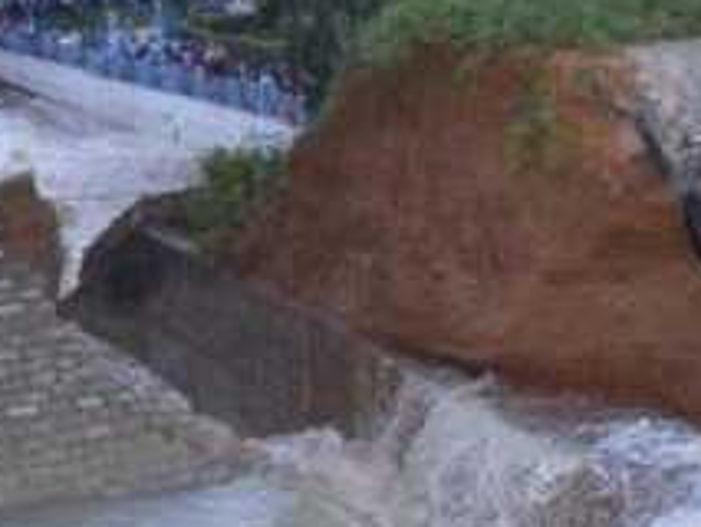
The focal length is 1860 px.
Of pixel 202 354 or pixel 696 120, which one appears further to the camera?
pixel 202 354

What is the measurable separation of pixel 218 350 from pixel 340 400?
1.87 meters

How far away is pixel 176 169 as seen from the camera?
22.3 meters

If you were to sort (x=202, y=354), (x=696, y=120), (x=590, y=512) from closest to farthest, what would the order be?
(x=590, y=512), (x=696, y=120), (x=202, y=354)

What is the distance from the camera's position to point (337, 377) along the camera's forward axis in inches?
475

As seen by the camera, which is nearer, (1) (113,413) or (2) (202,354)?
(1) (113,413)

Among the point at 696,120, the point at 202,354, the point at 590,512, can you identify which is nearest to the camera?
the point at 590,512

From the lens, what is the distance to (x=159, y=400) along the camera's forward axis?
32.4 ft

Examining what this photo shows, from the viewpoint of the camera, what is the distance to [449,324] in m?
11.2

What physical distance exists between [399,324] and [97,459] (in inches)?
104

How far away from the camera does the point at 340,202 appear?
12.5 m

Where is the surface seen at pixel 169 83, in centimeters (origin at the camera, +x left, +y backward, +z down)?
(254, -2606, -252)

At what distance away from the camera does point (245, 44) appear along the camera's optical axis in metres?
34.6

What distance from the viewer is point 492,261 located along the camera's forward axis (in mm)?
11070

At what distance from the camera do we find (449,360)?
11.3 m

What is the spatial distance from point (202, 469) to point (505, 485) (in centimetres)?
157

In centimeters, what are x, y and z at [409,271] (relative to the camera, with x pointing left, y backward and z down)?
(-37, -1165, 5)

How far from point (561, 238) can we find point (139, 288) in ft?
17.1

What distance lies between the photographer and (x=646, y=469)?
9356mm

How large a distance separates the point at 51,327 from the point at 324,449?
2.21 metres

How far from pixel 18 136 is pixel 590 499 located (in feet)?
66.4

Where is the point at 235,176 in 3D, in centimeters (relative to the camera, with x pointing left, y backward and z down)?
(88, -1418, -67)

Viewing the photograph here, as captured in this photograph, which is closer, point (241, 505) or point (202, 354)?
point (241, 505)
